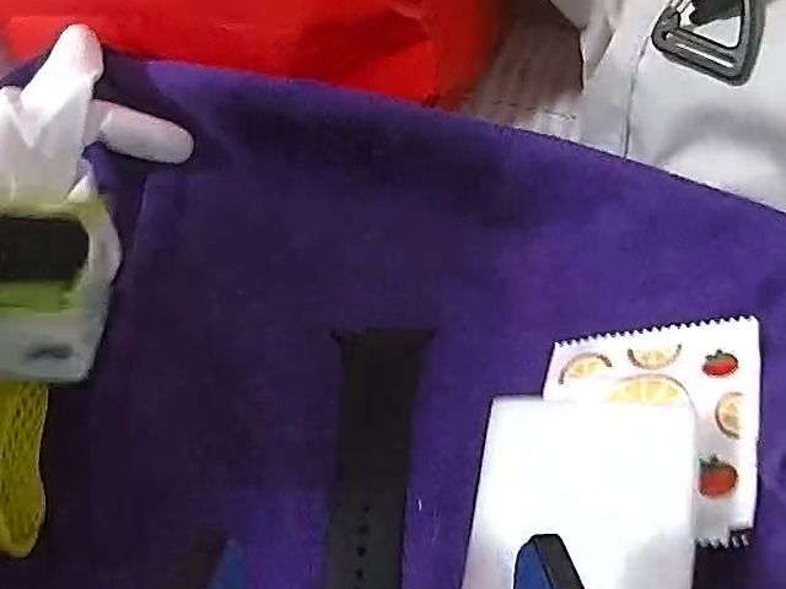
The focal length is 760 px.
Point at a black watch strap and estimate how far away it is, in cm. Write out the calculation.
Location: (380, 358)
Endpoints: (324, 553), (400, 559)
Apparent size = sqrt((400 - 324)^2 + (559 - 553)^2) = 76 px
True size: about 2.1 cm
Depth = focal length * true size / apparent size = 760 * 2.1 / 76 = 21.0 cm
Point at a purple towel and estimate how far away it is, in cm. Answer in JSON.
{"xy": [318, 209], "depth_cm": 26.5}
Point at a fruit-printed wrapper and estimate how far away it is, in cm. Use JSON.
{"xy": [708, 363], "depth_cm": 19.3}
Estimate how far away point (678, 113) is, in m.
0.214
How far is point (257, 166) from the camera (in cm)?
27.6
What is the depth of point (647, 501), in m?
0.154
